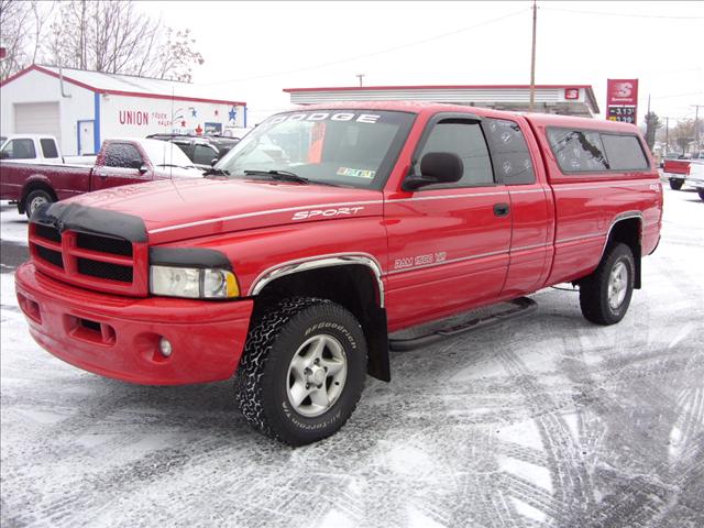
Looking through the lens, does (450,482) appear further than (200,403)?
No

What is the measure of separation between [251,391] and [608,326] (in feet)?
13.5

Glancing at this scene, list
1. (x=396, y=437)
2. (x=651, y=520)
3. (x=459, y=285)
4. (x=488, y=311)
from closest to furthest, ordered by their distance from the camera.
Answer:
(x=651, y=520) < (x=396, y=437) < (x=459, y=285) < (x=488, y=311)

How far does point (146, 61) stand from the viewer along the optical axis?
43250mm

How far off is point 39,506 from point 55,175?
11.0 m

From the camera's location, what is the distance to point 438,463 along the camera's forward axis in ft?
11.4

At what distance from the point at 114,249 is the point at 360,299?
1.40 metres

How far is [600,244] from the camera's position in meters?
5.95

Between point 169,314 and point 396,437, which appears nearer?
point 169,314

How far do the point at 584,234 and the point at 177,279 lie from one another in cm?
375

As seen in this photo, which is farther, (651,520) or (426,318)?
(426,318)

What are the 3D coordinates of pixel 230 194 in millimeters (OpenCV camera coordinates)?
(-668, -384, 3705)

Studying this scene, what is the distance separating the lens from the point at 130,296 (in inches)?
129

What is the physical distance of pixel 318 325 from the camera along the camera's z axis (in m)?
3.56

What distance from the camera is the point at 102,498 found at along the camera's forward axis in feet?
10.2

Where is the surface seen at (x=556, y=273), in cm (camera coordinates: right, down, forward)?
(167, 8, 551)

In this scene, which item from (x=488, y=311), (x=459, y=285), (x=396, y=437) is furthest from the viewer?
(x=488, y=311)

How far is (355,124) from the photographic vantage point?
445 cm

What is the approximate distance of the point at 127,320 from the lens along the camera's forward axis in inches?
124

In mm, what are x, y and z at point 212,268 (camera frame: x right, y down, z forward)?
(-653, 23, 3164)

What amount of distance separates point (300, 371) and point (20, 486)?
1459 mm

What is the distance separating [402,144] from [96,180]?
9.40 metres

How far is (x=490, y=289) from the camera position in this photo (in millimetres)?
4824
